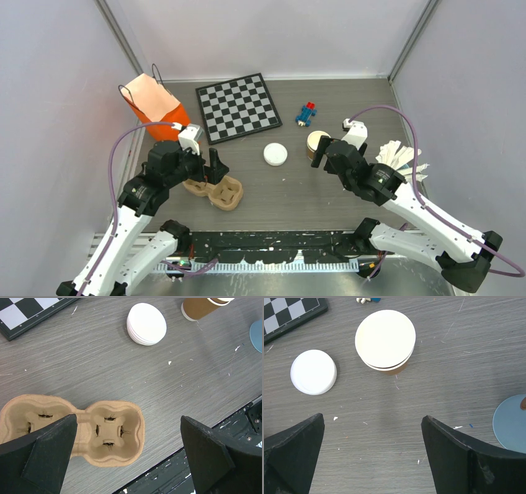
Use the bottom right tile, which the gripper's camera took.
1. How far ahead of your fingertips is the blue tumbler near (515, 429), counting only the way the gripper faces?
3.9 centimeters.
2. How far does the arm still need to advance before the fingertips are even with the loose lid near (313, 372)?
19.4 centimeters.
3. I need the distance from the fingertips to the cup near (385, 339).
14.9 centimeters.
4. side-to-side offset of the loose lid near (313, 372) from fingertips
Left by 12.5 centimeters.
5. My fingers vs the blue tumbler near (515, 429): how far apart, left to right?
Right by 19.5 centimeters.
